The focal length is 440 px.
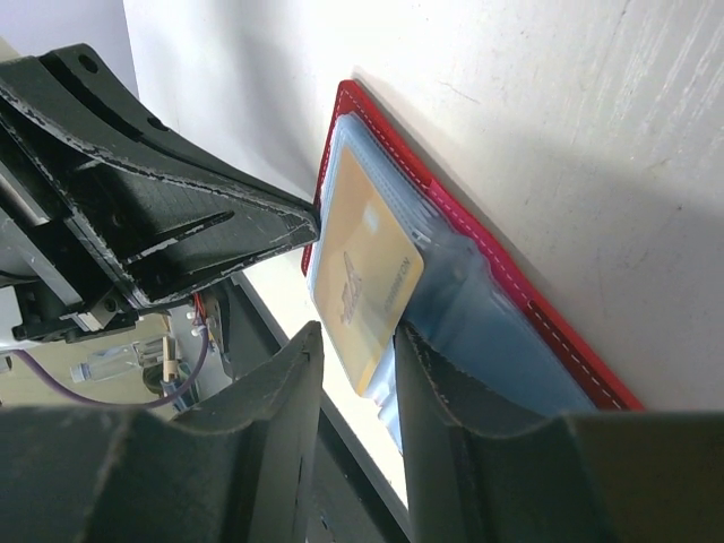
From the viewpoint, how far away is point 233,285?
0.368m

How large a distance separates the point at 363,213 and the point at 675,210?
0.299 ft

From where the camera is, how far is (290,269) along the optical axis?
0.251 m

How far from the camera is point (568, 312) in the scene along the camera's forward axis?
4.18 inches

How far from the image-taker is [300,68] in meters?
0.187

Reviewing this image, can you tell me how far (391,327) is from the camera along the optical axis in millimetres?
148

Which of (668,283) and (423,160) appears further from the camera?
(423,160)

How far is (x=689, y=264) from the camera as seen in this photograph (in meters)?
0.082

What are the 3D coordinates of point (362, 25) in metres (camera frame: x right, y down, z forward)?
(0.000, -0.084, 0.146)

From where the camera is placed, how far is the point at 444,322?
13.3 cm

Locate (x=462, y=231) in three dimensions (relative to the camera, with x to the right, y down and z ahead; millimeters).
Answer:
(28, -13, 126)

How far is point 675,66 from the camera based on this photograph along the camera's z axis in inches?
3.03

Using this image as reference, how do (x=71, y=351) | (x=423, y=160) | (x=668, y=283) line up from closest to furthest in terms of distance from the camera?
(x=668, y=283)
(x=423, y=160)
(x=71, y=351)

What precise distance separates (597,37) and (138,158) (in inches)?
5.83

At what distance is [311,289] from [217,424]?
0.146m

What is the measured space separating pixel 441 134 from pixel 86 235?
5.55 inches

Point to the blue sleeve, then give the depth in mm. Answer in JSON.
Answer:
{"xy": [475, 328], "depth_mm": 125}
